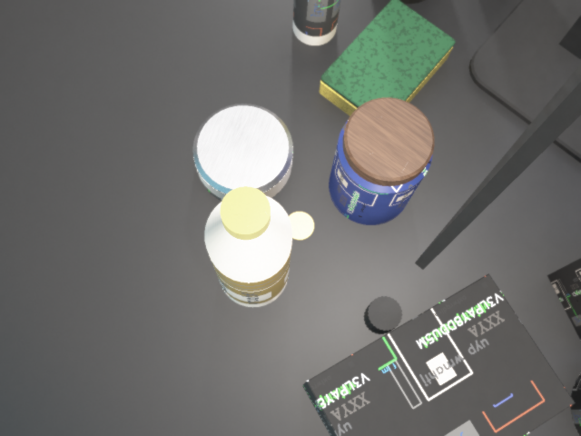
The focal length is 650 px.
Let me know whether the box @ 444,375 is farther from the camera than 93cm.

no

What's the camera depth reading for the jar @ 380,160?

about 46.8cm

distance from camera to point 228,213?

about 38.6cm

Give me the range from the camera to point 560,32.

about 61.9cm

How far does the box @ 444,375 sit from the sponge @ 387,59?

about 28.1cm

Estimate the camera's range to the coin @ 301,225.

about 56.5cm

